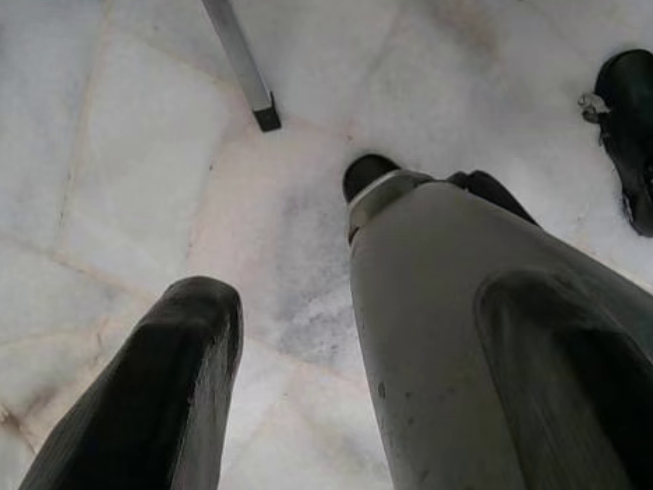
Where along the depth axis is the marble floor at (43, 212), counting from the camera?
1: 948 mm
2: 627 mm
2: 627 mm
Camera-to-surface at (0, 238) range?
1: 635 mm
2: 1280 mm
1: 635 mm
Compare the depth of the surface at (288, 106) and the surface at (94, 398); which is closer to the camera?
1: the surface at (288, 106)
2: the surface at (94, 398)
2: the surface at (94, 398)
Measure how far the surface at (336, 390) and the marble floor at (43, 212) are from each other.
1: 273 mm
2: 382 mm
2: 382 mm
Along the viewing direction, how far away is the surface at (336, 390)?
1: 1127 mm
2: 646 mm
2: 646 mm
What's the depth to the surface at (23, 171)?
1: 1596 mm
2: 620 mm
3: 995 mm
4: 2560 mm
2: 620 mm
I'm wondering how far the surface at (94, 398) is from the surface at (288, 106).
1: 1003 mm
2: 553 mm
2: 553 mm
